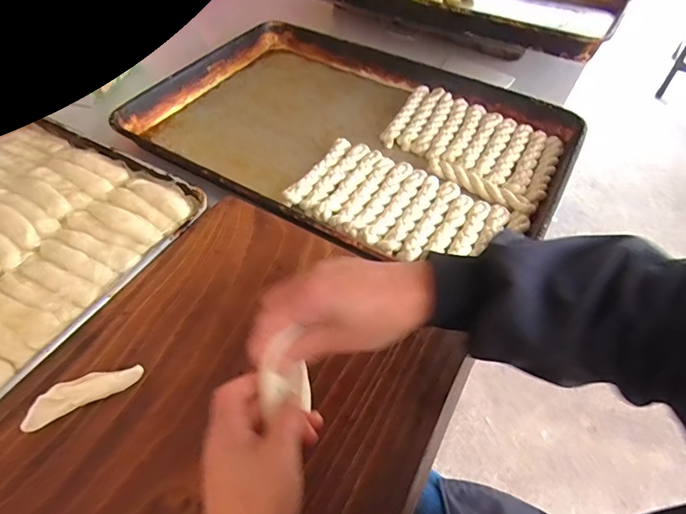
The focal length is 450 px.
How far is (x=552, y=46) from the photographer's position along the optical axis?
2.315 ft

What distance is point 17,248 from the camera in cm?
50.0

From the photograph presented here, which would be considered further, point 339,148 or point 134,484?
point 339,148

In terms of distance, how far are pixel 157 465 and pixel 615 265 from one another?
36.9 centimetres

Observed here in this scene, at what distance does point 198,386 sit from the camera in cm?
39.6

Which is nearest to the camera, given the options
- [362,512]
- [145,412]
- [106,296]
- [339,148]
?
[362,512]

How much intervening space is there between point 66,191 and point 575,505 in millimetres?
1242

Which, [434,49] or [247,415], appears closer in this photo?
[247,415]

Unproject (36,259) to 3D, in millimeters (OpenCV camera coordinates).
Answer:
(-338, 2, 493)

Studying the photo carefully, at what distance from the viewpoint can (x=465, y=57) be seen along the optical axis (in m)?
0.868

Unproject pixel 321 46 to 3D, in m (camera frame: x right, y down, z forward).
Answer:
(-0.040, -0.398, 0.846)

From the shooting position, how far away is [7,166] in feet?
1.997

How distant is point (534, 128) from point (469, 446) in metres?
0.825

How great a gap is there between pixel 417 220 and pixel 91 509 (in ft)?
1.441

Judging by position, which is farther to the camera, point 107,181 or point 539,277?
point 107,181

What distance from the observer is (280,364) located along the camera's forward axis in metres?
0.330

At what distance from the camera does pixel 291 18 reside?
3.629 ft

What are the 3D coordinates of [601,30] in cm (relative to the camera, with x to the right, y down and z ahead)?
(51.7, -45.5, 89.9)

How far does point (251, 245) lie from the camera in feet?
1.642

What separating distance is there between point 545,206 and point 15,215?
65.3cm

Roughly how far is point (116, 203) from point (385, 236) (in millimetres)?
331

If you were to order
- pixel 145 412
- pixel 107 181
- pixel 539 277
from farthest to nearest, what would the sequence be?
pixel 107 181 > pixel 145 412 > pixel 539 277

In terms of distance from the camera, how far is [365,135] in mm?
714
